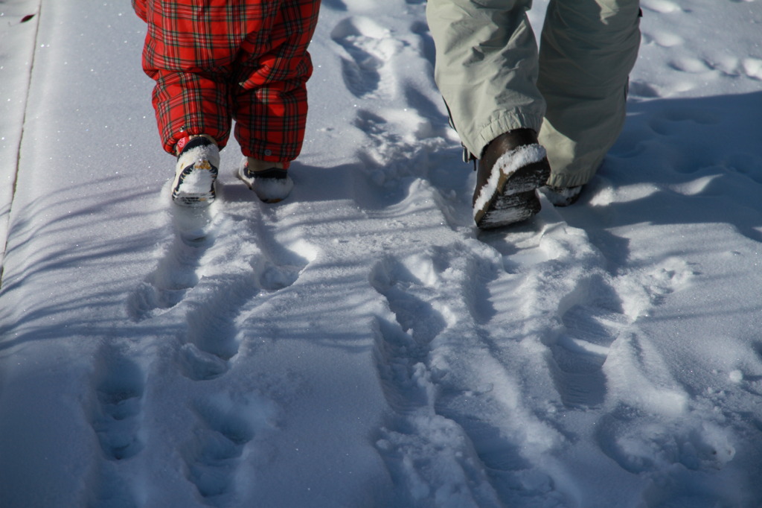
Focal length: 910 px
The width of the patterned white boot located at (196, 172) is 0.1 m.
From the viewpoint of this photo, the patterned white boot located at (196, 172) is 1.9 m away.
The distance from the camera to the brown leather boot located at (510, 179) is 1.8 m.
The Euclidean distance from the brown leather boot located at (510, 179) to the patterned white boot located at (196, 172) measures 0.6 m.
